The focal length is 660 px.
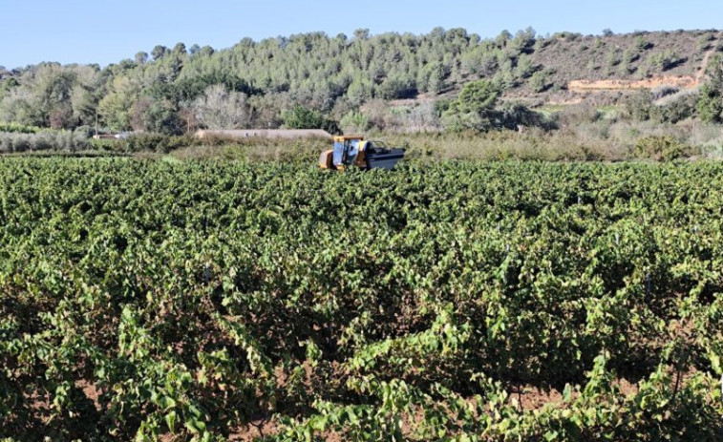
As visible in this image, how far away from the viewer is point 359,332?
25.9 ft

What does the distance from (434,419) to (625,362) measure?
3887 mm

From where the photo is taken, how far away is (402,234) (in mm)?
11875

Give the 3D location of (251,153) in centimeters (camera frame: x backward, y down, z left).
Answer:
(-3834, -395, 639)

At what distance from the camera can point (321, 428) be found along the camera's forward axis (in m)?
4.79

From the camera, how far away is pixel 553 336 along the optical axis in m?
7.50

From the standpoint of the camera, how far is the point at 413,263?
960 cm

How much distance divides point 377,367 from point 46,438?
3.34 m

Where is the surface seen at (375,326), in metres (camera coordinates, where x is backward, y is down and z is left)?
(-8.27, 1.32, -0.18)

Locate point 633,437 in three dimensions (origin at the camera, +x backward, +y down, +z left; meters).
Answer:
(-5.53, 1.82, -2.28)

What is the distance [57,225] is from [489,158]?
28412mm

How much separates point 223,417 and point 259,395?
99cm

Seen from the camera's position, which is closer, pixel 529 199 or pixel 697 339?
pixel 697 339

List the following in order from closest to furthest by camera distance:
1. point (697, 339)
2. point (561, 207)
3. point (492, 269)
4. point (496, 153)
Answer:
1. point (697, 339)
2. point (492, 269)
3. point (561, 207)
4. point (496, 153)

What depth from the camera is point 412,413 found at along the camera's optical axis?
5.28m

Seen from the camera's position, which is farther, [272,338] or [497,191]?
[497,191]

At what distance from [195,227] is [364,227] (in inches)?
147

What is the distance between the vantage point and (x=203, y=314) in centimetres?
890

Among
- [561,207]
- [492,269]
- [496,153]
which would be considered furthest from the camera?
[496,153]

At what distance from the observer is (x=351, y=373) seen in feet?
24.2

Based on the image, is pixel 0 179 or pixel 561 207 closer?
pixel 561 207

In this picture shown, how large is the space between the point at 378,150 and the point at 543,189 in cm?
1081

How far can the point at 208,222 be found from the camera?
14164mm
